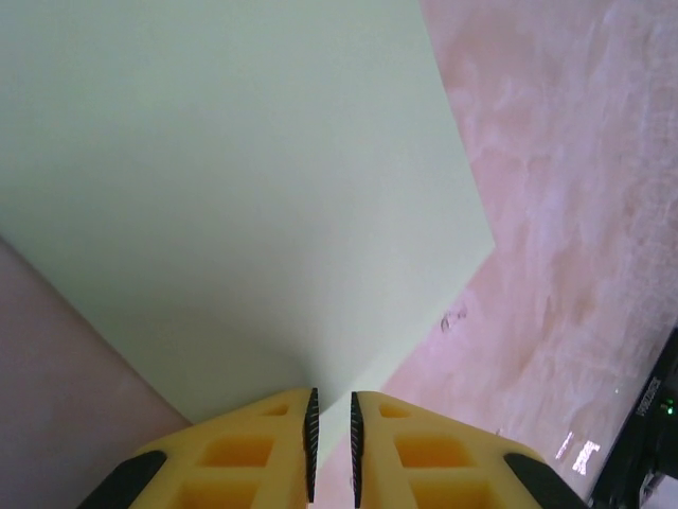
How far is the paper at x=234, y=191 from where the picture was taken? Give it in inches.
It's roughly 3.1 inches from the lens.
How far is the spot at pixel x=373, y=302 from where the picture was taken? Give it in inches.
It's roughly 4.2 inches from the lens.
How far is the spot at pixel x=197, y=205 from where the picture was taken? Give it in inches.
It's roughly 2.9 inches from the lens.
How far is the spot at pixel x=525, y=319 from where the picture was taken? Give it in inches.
It's roughly 6.6 inches from the lens.
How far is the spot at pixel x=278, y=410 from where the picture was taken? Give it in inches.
It's roughly 3.2 inches from the lens.
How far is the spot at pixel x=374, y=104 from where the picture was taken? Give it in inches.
It's roughly 3.8 inches from the lens.
